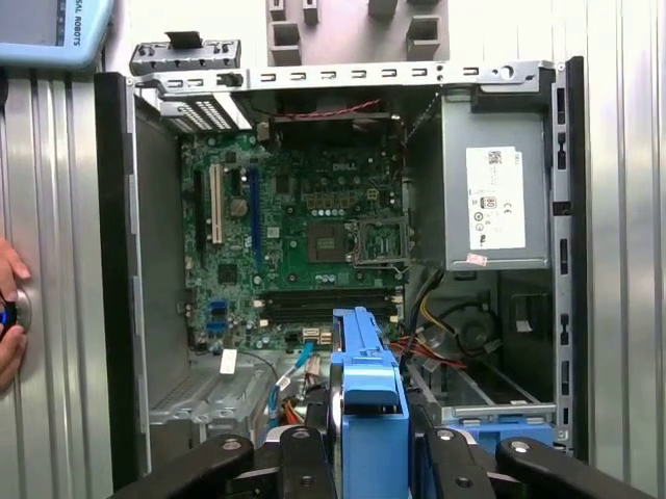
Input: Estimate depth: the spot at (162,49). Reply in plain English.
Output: The estimated depth of the spot at (162,49) from the camera is 13.4 inches.
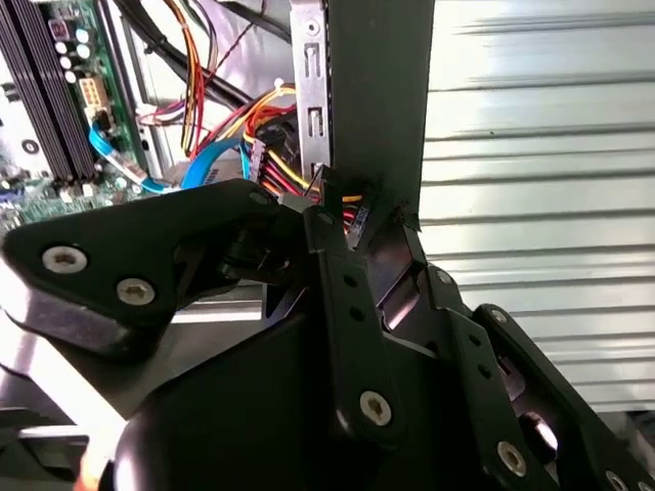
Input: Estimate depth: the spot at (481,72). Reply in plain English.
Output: The estimated depth of the spot at (481,72) from the camera is 12.2 inches.
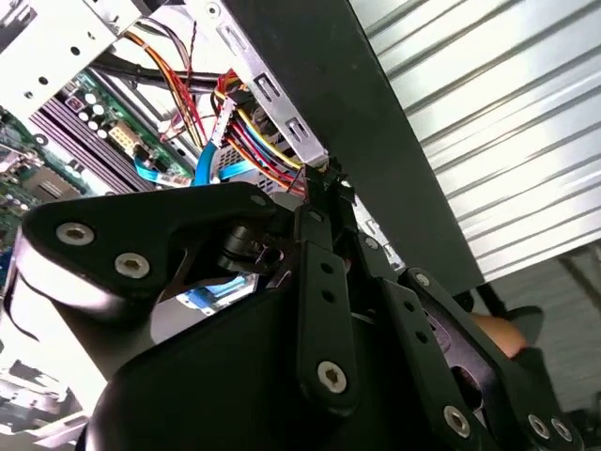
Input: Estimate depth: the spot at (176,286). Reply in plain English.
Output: The estimated depth of the spot at (176,286) from the camera is 3.8 inches.
